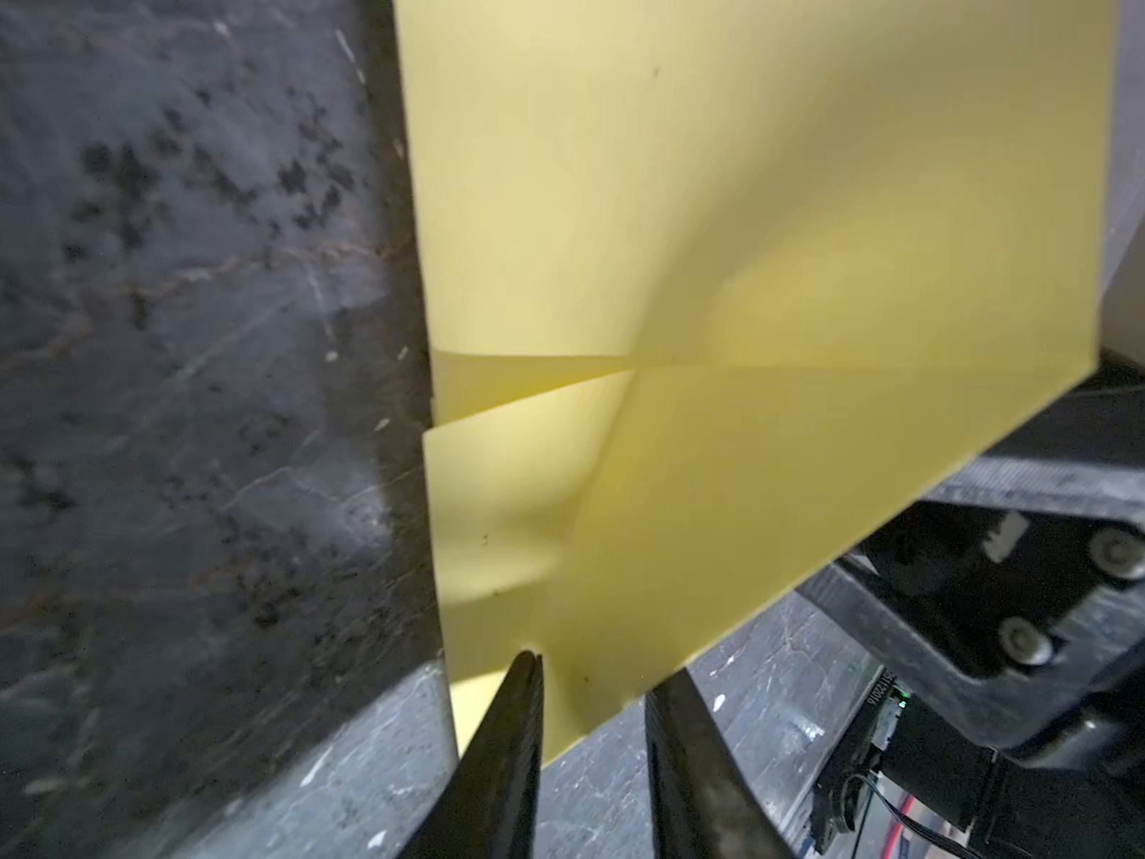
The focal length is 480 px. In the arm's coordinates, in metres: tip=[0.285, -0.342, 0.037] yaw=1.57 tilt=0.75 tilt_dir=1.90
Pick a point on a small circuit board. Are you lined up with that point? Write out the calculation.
Small circuit board: pixel (877, 707)
Spot straight below the gripper: (592, 684)
Offset right in the image ≈ 0.296 m
Offset up in the image ≈ -0.212 m
Image right, in the arm's axes = (cos(yaw), sin(yaw)) = (cos(1.57), sin(1.57)) = (0.001, 1.000)
Image up, in the arm's axes = (-sin(yaw), cos(yaw)) = (-1.000, 0.001)
Move = offset right × image right + offset up × image up = 0.296 × (0.001, 1.000) + (-0.212) × (-1.000, 0.001) = (0.212, 0.296) m
New position = tip + move = (0.285, -0.342) + (0.212, 0.296) = (0.497, -0.046) m
Distance to move = √(0.212² + 0.296²) = 0.364 m
Lined up (within 0.02 m)? 0.364 ≥ 0.02, so no
